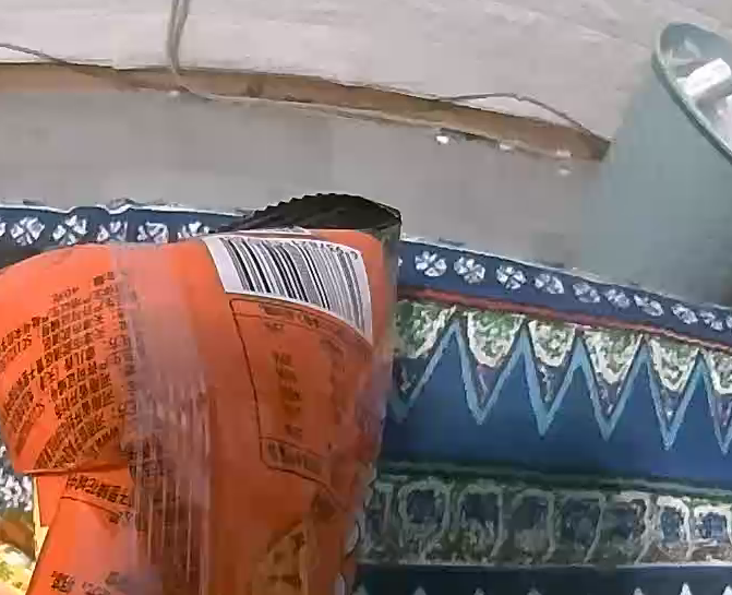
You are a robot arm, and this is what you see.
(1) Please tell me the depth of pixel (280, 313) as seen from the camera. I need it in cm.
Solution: about 10.5 centimetres
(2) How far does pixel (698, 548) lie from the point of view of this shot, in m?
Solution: about 0.195 metres
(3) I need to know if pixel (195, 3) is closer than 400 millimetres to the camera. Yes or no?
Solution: no
